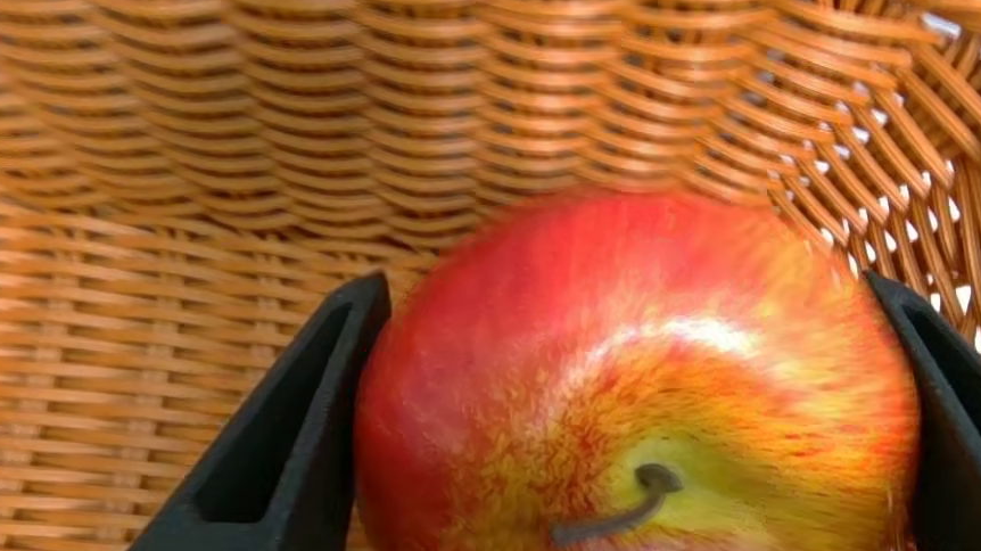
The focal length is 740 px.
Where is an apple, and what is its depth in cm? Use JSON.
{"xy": [636, 396], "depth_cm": 8.2}
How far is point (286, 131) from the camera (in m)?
0.157
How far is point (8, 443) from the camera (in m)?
0.161
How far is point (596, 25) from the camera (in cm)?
13.7
